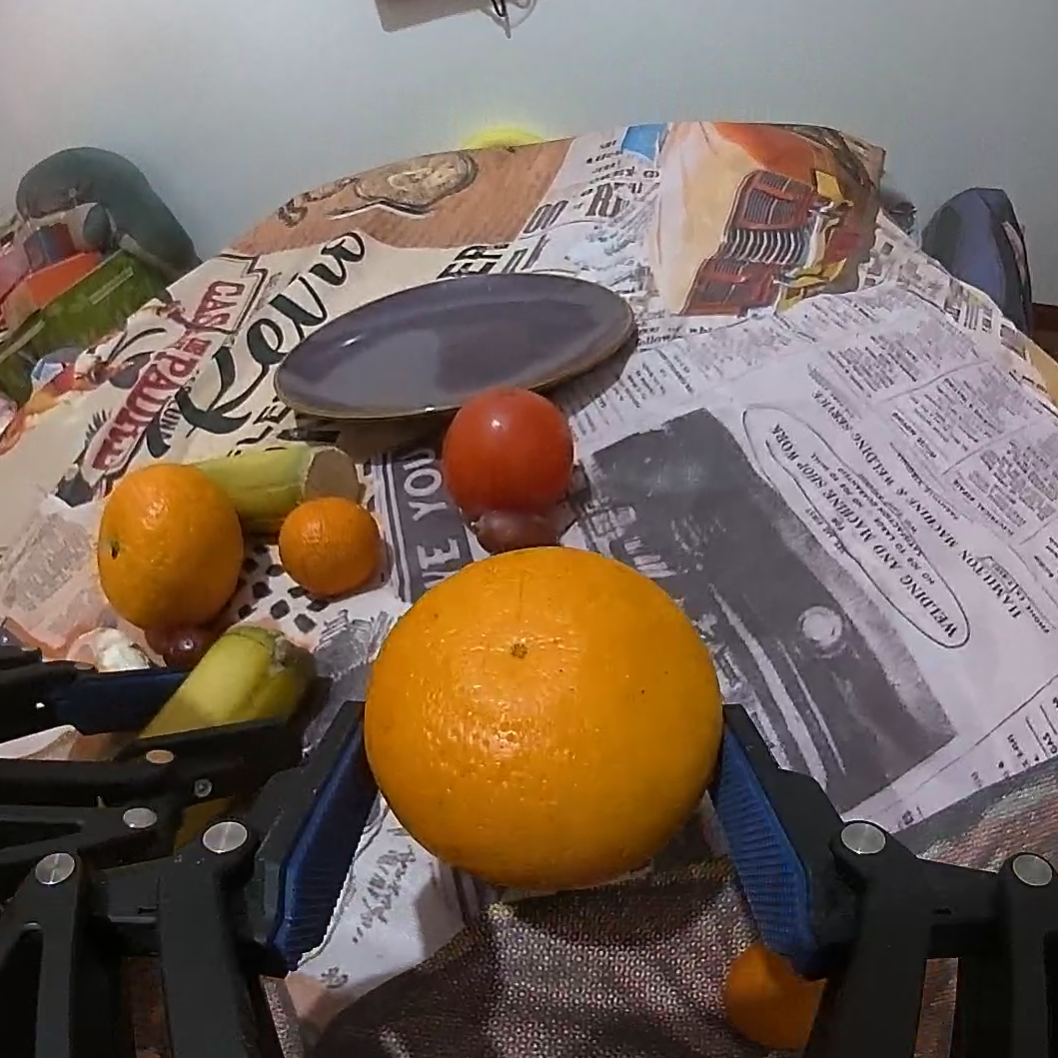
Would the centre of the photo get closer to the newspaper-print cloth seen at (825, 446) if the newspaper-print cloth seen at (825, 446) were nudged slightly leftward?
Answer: yes
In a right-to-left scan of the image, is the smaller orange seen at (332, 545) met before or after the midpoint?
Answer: after
